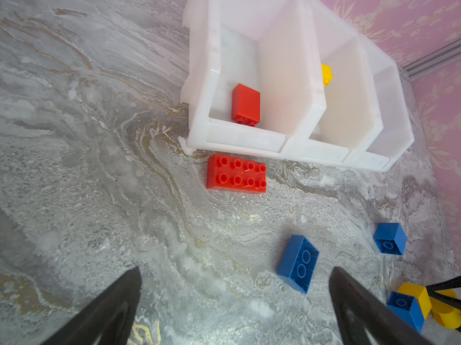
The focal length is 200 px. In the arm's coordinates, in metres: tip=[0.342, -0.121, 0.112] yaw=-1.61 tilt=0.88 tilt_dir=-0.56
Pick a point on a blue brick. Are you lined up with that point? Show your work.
Blue brick: pixel (297, 267)
Spot straight below the gripper: (174, 253)
Offset right in the image ≈ 0.128 m
Offset up in the image ≈ -0.020 m
Image right, in the arm's axes = (cos(yaw), sin(yaw)) = (cos(-1.61), sin(-1.61)) = (-0.039, -0.999)
Image up, in the arm's axes = (-sin(yaw), cos(yaw)) = (0.999, -0.039)
Move = offset right × image right + offset up × image up = 0.128 × (-0.039, -0.999) + (-0.020) × (0.999, -0.039) = (-0.025, -0.127) m
Goal = tip + move = (0.342, -0.121) + (-0.025, -0.127) = (0.317, -0.248) m
Distance to move = √((-0.025)² + (-0.127)²) = 0.129 m
Lined up (within 0.02 m)? 0.129 ≥ 0.02, so no
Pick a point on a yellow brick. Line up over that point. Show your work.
Yellow brick: pixel (409, 289)
Spot straight below the gripper: (174, 253)
Offset right in the image ≈ 0.408 m
Offset up in the image ≈ -0.084 m
Image right, in the arm's axes = (cos(yaw), sin(yaw)) = (cos(-1.61), sin(-1.61)) = (-0.039, -0.999)
Image up, in the arm's axes = (-sin(yaw), cos(yaw)) = (0.999, -0.039)
Move = offset right × image right + offset up × image up = 0.408 × (-0.039, -0.999) + (-0.084) × (0.999, -0.039) = (-0.100, -0.404) m
Goal = tip + move = (0.342, -0.121) + (-0.100, -0.404) = (0.242, -0.525) m
Distance to move = √((-0.100)² + (-0.404)²) = 0.416 m
Already lined up (within 0.02 m)? 0.416 ≥ 0.02, so no
